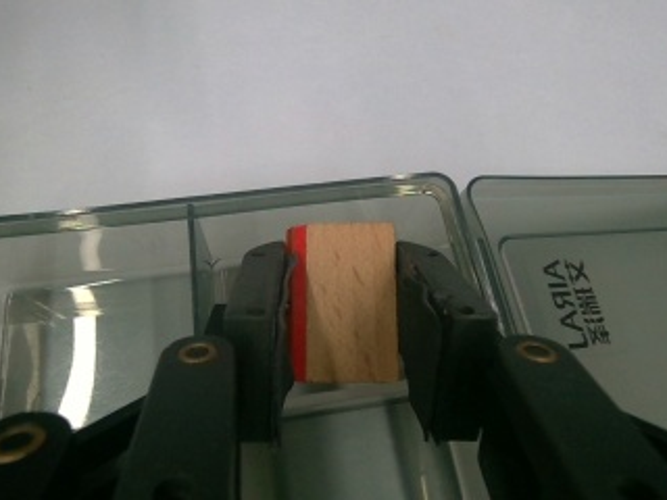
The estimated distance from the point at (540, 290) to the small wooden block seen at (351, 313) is 7 cm.
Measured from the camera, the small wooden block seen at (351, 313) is 8 cm away.
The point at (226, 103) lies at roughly 17 cm from the camera.
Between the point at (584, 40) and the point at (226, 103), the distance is 16 cm.
